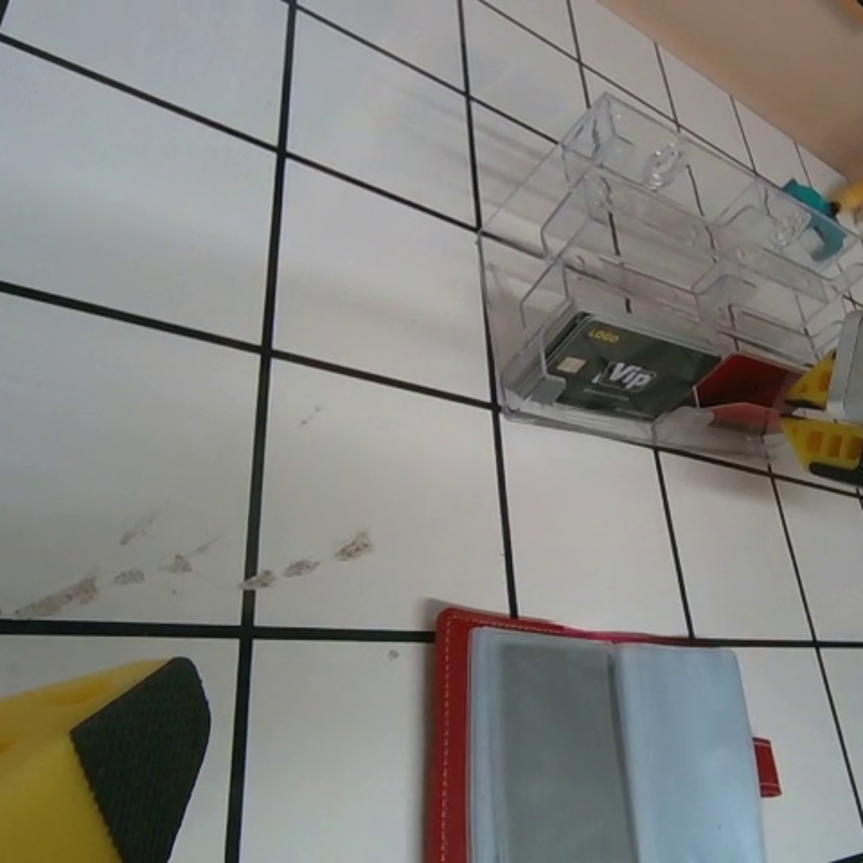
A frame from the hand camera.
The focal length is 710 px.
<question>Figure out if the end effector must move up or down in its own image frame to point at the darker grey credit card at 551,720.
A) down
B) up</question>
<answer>A)</answer>
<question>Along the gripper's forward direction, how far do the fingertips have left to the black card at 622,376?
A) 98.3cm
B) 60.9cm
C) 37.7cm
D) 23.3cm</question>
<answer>D)</answer>
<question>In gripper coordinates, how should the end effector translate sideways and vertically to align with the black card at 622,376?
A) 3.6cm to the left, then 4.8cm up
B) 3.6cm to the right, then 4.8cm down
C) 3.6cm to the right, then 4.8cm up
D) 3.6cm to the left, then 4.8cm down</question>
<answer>B)</answer>
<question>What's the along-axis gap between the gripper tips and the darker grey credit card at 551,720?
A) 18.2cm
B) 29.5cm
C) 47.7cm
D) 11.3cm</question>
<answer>D)</answer>
